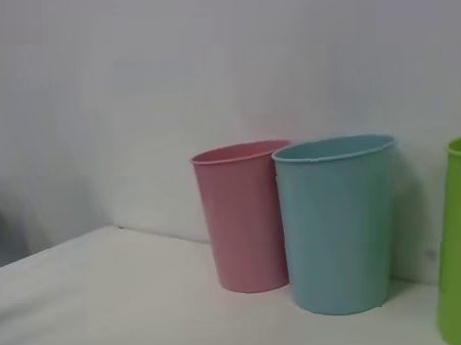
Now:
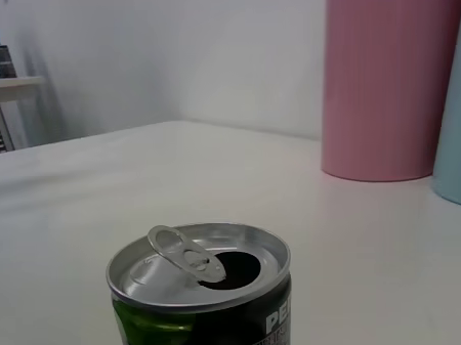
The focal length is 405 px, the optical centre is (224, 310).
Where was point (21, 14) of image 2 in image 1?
out of view
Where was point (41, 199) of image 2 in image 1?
[3, 336]
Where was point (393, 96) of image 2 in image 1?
[253, 237]
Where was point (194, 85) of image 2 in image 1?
[116, 198]
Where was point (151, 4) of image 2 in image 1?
[71, 137]
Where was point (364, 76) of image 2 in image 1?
[230, 226]
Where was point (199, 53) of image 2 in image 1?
[117, 175]
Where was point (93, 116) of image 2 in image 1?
[31, 215]
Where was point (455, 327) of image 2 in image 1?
out of view
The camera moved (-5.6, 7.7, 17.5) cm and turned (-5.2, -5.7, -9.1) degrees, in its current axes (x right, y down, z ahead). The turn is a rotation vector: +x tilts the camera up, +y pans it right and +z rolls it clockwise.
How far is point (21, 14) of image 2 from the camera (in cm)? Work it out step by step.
Same point in image 1: out of view, so can't triangulate
Depth ≈ 169.7 cm
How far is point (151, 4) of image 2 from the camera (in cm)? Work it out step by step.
Same point in image 1: (71, 137)
Lens distortion: too large to triangulate
Depth ≈ 94.7 cm
